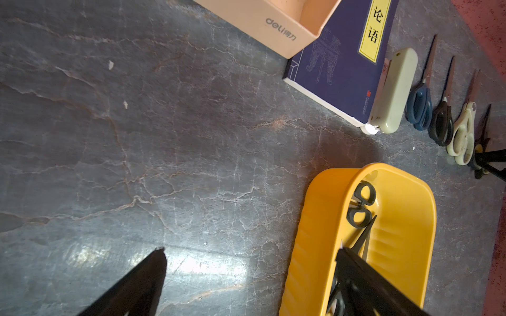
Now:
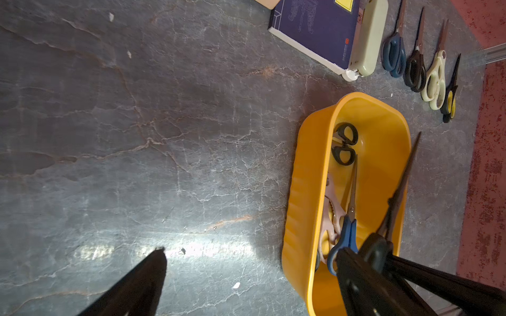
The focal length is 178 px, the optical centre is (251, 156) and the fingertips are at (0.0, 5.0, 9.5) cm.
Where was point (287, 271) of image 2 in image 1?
out of view
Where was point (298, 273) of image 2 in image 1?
out of view
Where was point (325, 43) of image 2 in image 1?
[345, 96]
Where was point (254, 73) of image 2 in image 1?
[263, 125]
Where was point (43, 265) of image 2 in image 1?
out of view
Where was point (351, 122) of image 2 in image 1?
[368, 180]
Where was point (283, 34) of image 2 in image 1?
[298, 85]
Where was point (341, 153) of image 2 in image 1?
[356, 215]
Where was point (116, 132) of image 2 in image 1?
[99, 189]
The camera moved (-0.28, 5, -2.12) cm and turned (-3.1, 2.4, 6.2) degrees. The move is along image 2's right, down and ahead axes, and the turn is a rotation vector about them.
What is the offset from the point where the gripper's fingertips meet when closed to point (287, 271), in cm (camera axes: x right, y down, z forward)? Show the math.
Same point in image 1: out of view, so can't triangulate
Estimated depth ~ 21.6 cm
Right of the camera ~ 4.4 cm
Down from the camera ~ 13.0 cm
From the fingertips = (right, down, depth) - fingertips = (4.4, 13.0, 21.6) - (0.0, 5.0, 9.5) = (4.4, 8.0, 12.1) cm
Would the fingertips close on that exact spot? no
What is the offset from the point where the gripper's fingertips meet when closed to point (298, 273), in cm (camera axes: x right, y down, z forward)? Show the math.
Same point in image 1: out of view, so can't triangulate
Estimated depth ~ 19.1 cm
Right of the camera ~ 5.1 cm
Down from the camera ~ 11.8 cm
From the fingertips = (right, down, depth) - fingertips = (5.1, 11.8, 19.1) - (0.0, 5.0, 9.5) = (5.1, 6.8, 9.6) cm
Would the fingertips close on that exact spot? no
